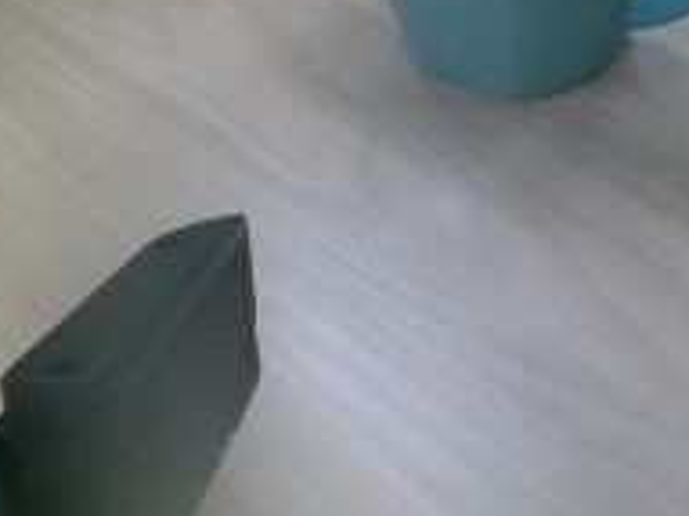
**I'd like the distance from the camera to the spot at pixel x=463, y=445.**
16.6cm

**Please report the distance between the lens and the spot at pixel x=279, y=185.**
22.0cm

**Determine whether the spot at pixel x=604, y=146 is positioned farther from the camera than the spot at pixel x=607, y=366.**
Yes

